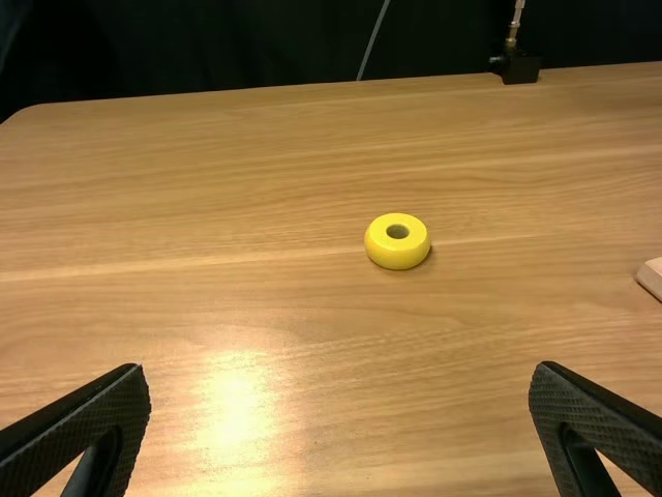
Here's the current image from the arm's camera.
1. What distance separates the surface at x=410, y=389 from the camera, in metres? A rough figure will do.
0.22 metres
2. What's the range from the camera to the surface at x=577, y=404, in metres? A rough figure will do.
0.07 metres
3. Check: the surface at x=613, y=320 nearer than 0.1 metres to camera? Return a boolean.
False
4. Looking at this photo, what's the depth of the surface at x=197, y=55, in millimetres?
673 millimetres
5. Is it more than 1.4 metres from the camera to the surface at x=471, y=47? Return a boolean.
False
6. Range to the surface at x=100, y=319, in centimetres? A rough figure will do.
27 centimetres
